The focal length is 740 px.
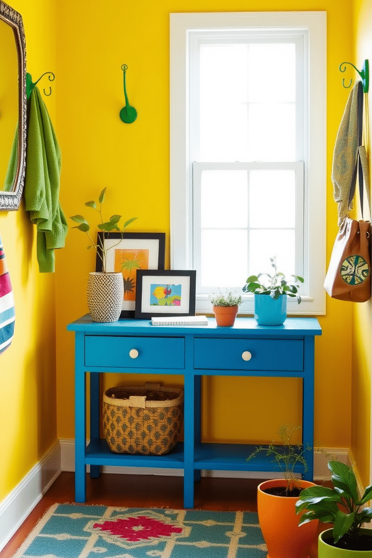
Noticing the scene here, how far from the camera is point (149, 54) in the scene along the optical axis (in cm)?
344

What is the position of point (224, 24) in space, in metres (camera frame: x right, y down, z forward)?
(0.18, -1.16, 3.38)

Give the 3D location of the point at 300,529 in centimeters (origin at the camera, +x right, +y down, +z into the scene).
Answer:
(39, 85, 255)

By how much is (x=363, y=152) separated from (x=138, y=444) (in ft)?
5.01

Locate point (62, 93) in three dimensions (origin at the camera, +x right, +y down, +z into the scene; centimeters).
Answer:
(-58, -87, 349)

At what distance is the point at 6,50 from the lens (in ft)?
8.59

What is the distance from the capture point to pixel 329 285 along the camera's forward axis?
2.85m

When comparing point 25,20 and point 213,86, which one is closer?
point 25,20

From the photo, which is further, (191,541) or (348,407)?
(348,407)

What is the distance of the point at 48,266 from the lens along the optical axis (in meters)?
3.11

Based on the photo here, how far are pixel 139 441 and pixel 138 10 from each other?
1.96 m

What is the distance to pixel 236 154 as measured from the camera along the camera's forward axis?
3.53m

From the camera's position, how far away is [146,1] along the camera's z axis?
343cm

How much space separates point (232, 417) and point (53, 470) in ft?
2.86

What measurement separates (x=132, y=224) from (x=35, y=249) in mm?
547

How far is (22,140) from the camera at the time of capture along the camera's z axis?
2.81 meters

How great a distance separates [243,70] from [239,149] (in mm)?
369

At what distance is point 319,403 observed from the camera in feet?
11.4

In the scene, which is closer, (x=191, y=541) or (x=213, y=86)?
(x=191, y=541)

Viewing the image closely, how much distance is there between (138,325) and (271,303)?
567mm

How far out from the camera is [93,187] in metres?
3.50
